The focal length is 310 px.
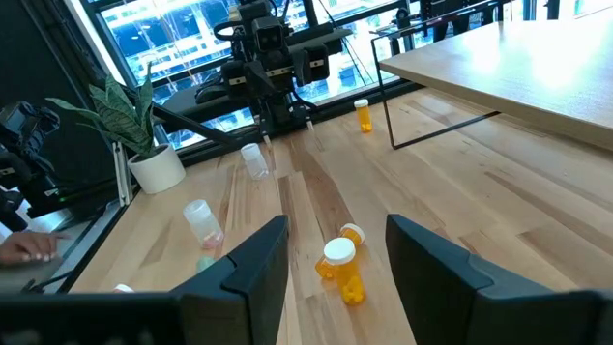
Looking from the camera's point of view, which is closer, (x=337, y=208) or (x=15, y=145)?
(x=337, y=208)

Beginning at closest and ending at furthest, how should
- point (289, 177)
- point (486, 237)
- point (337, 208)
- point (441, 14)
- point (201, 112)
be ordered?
point (486, 237), point (337, 208), point (289, 177), point (201, 112), point (441, 14)

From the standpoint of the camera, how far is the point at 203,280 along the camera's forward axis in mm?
63

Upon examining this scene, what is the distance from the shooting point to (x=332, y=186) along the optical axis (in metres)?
0.484

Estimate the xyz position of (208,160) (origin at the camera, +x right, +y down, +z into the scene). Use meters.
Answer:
(-0.233, -0.028, 0.750)

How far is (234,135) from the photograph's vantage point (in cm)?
77.2

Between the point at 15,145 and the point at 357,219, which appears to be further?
the point at 15,145

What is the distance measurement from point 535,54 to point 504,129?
0.211 meters

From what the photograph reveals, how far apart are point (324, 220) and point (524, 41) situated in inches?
12.25

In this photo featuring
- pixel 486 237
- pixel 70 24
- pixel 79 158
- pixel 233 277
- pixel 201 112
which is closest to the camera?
pixel 233 277

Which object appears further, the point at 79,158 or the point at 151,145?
the point at 79,158

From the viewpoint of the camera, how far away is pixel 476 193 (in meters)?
0.370

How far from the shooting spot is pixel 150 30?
9.941 feet

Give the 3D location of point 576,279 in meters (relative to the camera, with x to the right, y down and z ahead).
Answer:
(0.216, 0.086, 0.243)

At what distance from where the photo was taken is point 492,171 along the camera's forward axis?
398 millimetres

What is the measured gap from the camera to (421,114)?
627 mm

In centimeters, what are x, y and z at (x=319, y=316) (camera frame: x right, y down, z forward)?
(1.2, 13.2, 28.5)

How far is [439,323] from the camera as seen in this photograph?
0.072 meters

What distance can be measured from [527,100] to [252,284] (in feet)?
0.768

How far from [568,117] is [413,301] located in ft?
0.556

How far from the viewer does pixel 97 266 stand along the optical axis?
0.475m

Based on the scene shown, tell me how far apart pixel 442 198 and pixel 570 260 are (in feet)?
0.466

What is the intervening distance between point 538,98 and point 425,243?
0.635 ft
